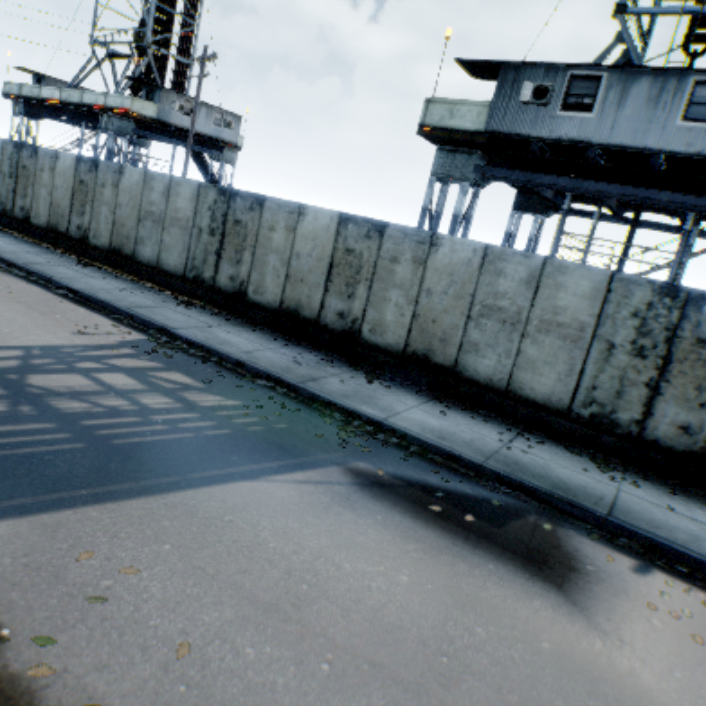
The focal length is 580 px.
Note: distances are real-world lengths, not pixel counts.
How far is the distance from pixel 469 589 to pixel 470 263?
7.53 metres

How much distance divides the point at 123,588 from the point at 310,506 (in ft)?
8.87

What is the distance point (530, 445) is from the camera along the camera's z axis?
1108 centimetres

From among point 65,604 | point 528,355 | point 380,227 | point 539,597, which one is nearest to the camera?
point 65,604

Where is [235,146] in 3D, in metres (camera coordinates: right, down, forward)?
(-8.28, -14.38, 38.71)

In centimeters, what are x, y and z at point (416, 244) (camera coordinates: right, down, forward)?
(139, -248, 1304)

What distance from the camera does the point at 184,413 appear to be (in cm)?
914

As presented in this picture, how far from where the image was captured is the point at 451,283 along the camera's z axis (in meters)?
12.7

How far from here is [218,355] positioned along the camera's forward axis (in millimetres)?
12303

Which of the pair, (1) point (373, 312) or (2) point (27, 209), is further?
(2) point (27, 209)

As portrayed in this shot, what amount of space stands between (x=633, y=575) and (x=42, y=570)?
6.93 m

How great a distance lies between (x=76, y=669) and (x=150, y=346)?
28.0 feet

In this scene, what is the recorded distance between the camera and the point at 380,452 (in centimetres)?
960

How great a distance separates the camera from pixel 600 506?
9.20 metres

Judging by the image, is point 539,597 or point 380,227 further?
point 380,227

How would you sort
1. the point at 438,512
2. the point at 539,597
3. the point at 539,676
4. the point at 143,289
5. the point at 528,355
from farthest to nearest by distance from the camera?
the point at 143,289 → the point at 528,355 → the point at 438,512 → the point at 539,597 → the point at 539,676

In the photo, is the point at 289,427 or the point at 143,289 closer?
the point at 289,427

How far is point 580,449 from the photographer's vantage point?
11610mm

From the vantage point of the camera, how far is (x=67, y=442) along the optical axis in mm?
7305

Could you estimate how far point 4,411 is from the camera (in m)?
7.65

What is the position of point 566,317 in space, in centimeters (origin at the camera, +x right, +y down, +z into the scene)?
(411, -72, 1168)

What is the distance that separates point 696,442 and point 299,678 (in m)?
8.94

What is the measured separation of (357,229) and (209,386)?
5.50 m
